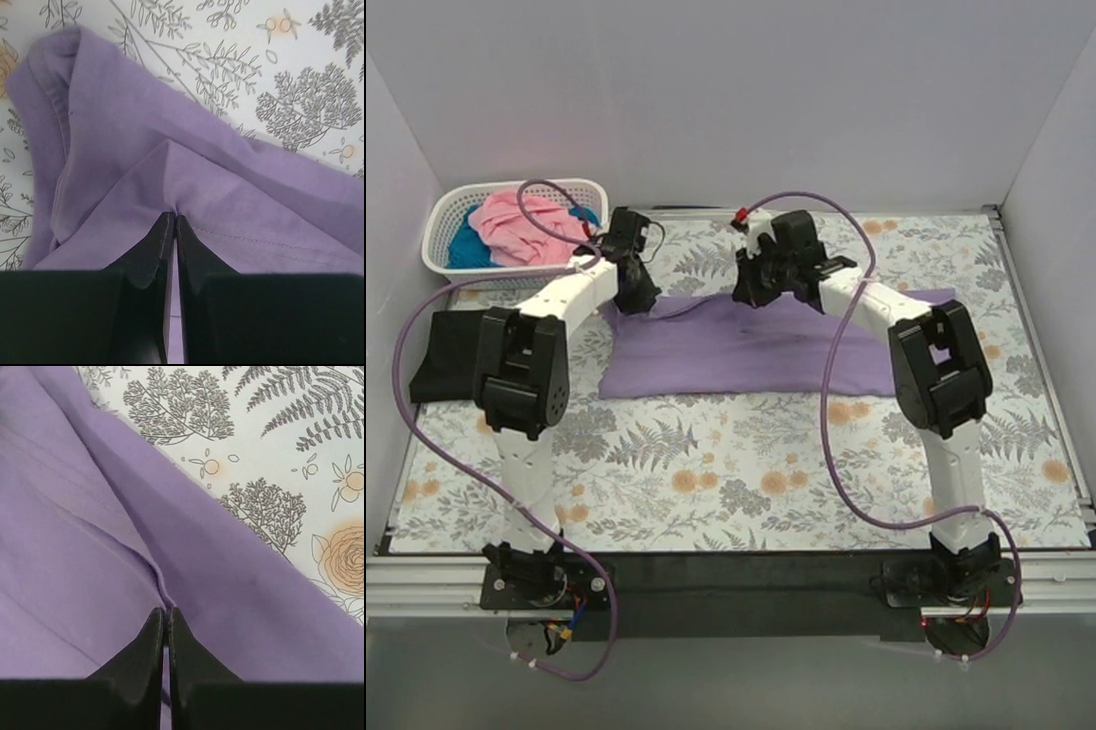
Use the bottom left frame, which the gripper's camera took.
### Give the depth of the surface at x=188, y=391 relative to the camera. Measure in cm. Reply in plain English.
The camera is separated from the surface at x=188, y=391 by 23.5 cm.

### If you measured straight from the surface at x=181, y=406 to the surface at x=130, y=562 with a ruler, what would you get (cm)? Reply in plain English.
The direct distance between the surface at x=181, y=406 and the surface at x=130, y=562 works out to 10.2 cm.

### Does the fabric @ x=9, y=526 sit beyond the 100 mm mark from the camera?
Yes.

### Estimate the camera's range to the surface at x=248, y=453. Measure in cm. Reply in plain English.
The camera sees the surface at x=248, y=453 at a depth of 22.2 cm.

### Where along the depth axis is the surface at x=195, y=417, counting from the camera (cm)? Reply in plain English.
The distance from the camera to the surface at x=195, y=417 is 23.2 cm.

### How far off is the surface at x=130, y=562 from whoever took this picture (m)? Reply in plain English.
The estimated depth of the surface at x=130, y=562 from the camera is 0.217 m.

